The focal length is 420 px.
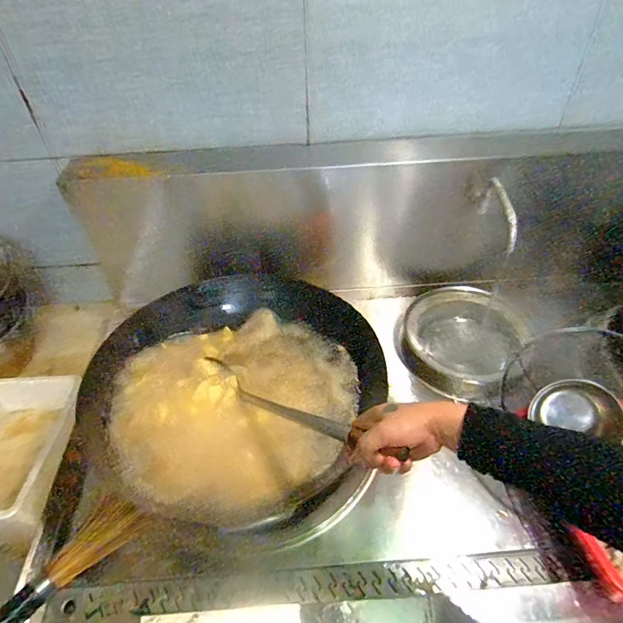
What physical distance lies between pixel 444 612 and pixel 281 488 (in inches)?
13.21

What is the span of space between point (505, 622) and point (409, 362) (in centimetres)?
52.5

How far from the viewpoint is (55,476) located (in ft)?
2.605

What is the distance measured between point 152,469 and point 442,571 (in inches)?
20.50

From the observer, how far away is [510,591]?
0.674 m

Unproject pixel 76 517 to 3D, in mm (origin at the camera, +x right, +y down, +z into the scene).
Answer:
(-430, 380, 756)

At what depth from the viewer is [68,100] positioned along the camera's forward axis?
38.04 inches

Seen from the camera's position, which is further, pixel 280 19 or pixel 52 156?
pixel 52 156

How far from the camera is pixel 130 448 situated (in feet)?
2.206

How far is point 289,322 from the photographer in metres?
0.916

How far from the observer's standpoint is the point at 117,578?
0.714 metres

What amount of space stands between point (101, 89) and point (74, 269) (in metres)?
0.479

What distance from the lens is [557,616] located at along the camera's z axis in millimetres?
628

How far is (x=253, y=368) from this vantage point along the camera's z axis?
0.849m

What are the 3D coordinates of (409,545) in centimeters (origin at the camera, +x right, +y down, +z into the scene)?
(17.7, 42.6, 74.6)

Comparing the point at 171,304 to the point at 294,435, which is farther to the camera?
the point at 171,304

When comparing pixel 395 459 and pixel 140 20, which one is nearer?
pixel 395 459

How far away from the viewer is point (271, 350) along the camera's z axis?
88.3cm

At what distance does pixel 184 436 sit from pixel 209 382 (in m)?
0.102

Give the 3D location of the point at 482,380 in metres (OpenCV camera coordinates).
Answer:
(0.375, 0.156, 0.921)

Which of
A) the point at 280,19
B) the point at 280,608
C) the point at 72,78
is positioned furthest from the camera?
the point at 72,78

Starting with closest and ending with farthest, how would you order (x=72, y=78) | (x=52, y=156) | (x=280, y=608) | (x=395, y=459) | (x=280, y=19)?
1. (x=395, y=459)
2. (x=280, y=608)
3. (x=280, y=19)
4. (x=72, y=78)
5. (x=52, y=156)

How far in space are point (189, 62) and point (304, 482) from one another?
2.877 ft
